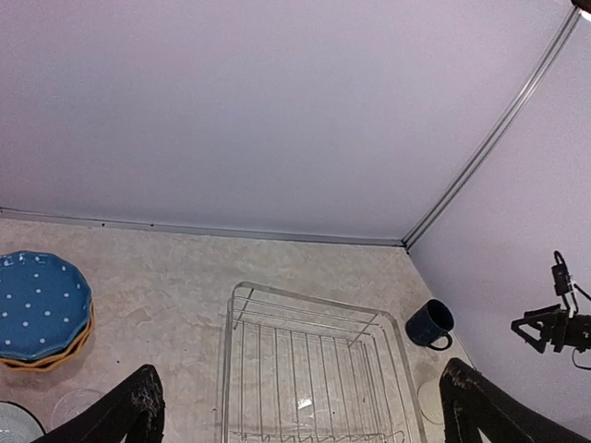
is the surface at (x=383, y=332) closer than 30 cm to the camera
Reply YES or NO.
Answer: NO.
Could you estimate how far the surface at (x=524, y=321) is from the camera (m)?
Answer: Roughly 0.467 m from the viewpoint.
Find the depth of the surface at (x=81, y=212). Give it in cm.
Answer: It's roughly 55.4 cm from the lens.
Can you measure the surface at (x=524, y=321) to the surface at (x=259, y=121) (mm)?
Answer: Roughly 602 mm in a straight line.
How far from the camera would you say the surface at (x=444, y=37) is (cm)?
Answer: 53.2 cm or so.
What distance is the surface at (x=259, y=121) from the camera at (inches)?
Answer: 22.0 in, roughly.
